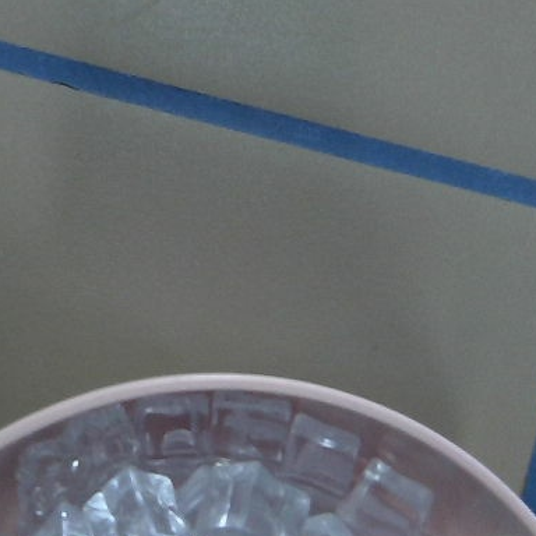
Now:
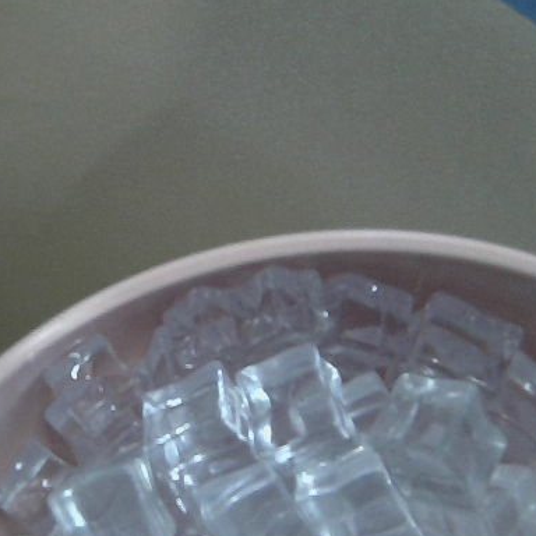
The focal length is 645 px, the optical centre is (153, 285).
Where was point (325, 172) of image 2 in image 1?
[131, 302]
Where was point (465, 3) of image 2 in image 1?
[194, 140]
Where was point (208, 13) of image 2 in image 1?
out of view
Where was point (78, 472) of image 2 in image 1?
out of view
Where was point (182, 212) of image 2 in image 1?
[24, 372]
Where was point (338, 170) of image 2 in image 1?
[141, 298]
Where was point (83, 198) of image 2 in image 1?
out of view
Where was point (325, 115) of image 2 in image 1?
[115, 258]
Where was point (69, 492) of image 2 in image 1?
out of view
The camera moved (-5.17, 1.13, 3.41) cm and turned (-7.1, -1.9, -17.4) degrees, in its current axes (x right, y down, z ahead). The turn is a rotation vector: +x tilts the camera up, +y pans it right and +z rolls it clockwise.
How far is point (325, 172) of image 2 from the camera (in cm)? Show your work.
Match in image 1: (131, 302)
Lens distortion: small
With the camera's turn undone = (131, 302) rotated by (7.1, 1.9, 17.4) degrees = (160, 219)
Disparity in x = 160 - 325 = -165 px
Pixels from centre = 160 - 153 = 7 px
Depth = (focal length * move right - pixels from centre * move ahead) / disparity = (645 * (-5.17) - 7 * 3.41) / (-165) = (-3334.65 - 23.87) / (-165) = -3358.52 / (-165) = 20.4 cm
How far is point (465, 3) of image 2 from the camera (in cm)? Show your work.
Match in image 1: (194, 140)
Lens distortion: small
With the camera's turn undone = (194, 140) rotated by (7.1, 1.9, 17.4) degrees = (273, 77)
Disparity in x = 273 - 465 = -192 px
Pixels from centre = 273 - 153 = 120 px
Depth = (focal length * move right - pixels from centre * move ahead) / disparity = (645 * (-5.17) - 120 * 3.41) / (-192) = (-3334.65 - 409.2) / (-192) = -3743.85 / (-192) = 19.5 cm
